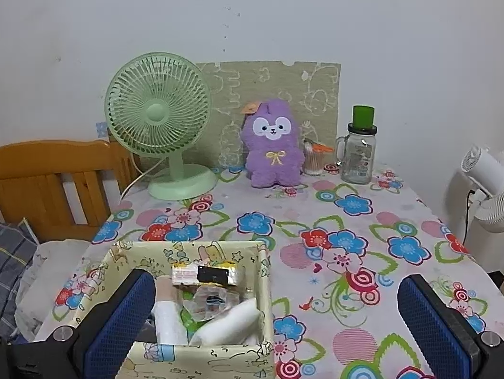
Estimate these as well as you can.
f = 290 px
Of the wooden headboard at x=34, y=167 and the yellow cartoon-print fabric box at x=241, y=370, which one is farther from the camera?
the wooden headboard

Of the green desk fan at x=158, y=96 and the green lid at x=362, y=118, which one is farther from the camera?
the green lid

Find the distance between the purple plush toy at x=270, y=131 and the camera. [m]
0.678 metres

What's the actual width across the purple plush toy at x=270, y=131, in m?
0.120 metres

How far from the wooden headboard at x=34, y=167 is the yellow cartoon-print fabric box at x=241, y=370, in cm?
90.7 centimetres

